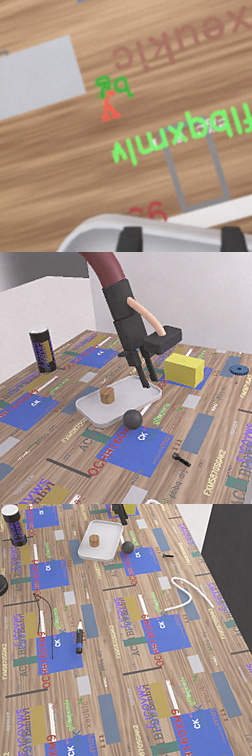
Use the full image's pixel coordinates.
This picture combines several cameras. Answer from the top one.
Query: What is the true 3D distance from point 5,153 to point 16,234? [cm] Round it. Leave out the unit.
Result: 4
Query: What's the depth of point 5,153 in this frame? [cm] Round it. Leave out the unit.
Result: 20
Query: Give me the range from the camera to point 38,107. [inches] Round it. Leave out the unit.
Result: 7
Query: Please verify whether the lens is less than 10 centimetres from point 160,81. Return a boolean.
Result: false
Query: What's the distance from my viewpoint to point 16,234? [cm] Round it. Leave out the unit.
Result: 20
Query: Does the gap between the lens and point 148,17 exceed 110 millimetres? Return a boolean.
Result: true
